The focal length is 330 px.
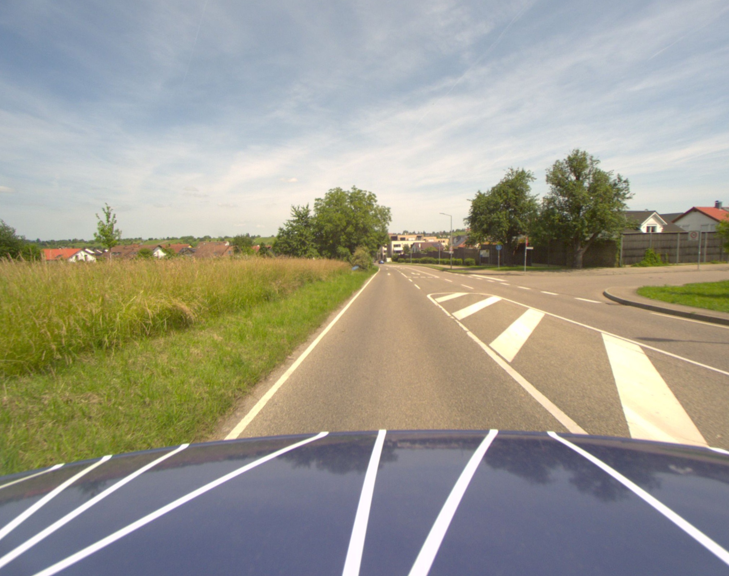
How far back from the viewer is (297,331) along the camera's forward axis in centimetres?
732

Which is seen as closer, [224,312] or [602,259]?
[224,312]

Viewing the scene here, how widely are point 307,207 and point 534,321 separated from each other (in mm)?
40681

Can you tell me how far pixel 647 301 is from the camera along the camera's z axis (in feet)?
38.6

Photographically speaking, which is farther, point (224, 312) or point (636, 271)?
point (636, 271)

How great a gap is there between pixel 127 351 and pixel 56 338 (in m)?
1.07

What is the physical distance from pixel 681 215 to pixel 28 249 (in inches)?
3967

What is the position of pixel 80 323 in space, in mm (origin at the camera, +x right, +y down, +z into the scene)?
(-3736, 450, 4616)

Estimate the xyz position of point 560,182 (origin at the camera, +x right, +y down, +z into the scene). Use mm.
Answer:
(18161, -9758, 28885)

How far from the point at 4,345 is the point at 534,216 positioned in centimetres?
3659

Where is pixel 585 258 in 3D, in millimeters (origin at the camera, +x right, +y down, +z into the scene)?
(23438, -3080, 33338)

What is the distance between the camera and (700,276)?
942 inches

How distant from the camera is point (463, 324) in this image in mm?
8298

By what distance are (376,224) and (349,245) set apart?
188 inches

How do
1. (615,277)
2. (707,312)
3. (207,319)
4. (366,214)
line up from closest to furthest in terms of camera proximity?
(207,319)
(707,312)
(615,277)
(366,214)

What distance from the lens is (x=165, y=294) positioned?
6.70 m

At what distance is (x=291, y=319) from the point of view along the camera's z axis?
8.48 metres

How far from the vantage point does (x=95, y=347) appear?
4.33 meters

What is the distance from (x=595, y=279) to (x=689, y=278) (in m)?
6.35

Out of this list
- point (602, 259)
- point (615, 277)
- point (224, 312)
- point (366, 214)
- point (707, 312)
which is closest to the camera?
point (224, 312)

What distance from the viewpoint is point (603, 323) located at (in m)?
8.33

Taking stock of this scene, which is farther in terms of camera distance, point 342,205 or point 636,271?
point 342,205

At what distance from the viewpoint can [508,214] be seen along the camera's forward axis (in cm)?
3632
